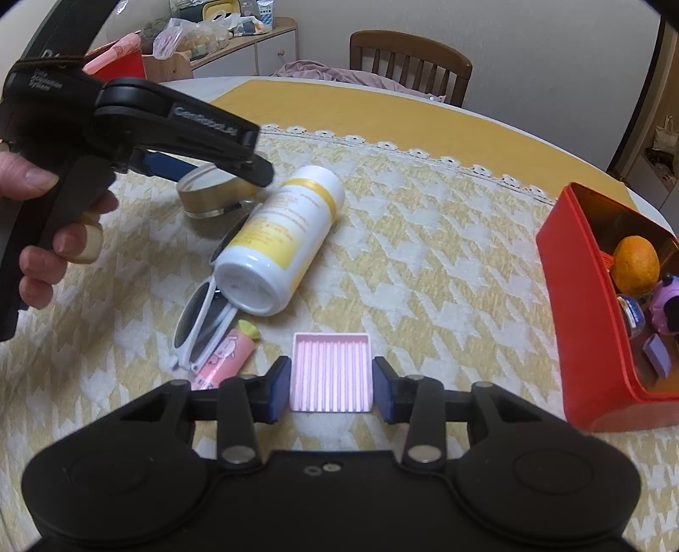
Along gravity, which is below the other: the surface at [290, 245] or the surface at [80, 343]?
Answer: the surface at [80, 343]
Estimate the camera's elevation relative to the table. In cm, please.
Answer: 16.6 cm
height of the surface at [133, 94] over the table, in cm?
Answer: 13.5 cm
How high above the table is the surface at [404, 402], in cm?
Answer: 6.7 cm
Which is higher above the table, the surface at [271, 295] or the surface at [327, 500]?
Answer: the surface at [327, 500]
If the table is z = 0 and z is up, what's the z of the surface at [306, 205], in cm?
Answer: 4.3 cm
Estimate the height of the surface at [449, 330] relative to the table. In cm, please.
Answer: 0.0 cm
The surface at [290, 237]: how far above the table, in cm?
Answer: 4.4 cm
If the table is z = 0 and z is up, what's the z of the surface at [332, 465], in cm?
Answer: 10.1 cm
